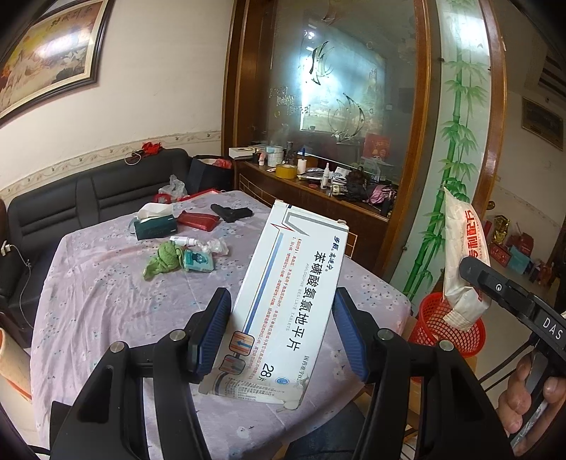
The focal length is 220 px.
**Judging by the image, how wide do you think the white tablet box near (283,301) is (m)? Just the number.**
0.050

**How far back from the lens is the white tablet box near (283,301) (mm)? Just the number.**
110

